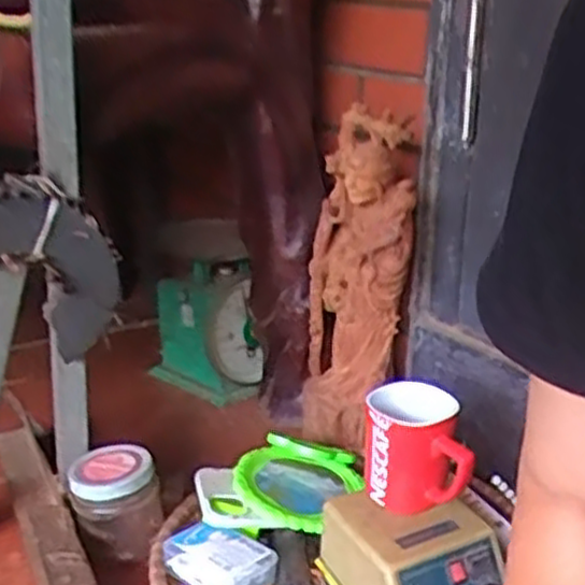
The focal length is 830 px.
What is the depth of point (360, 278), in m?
0.834
